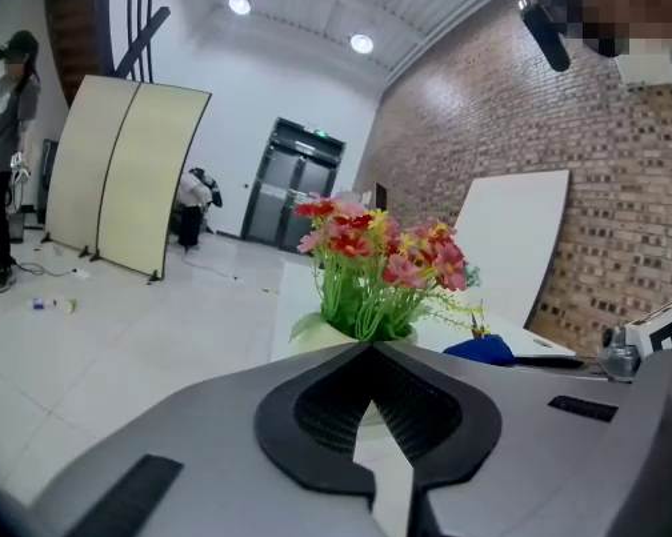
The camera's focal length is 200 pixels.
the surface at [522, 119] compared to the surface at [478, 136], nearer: surface at [522, 119]
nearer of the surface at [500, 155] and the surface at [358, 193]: surface at [500, 155]
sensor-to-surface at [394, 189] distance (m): 3.09
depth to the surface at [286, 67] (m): 3.72
